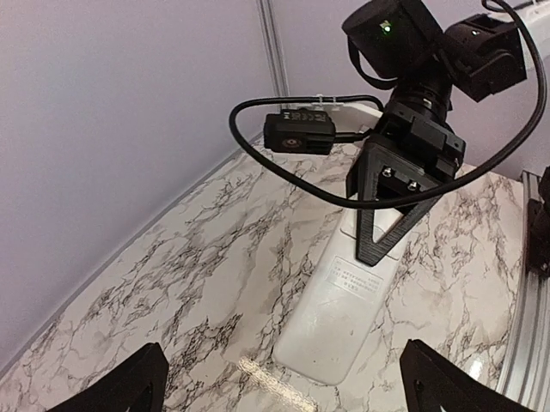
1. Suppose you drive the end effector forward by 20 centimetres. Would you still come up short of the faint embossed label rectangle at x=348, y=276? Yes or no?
No
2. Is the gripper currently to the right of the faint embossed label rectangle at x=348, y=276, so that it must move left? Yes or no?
No
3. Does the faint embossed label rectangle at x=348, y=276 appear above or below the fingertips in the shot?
Above
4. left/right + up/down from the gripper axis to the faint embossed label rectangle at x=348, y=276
4.4 centimetres to the right; 2.8 centimetres down
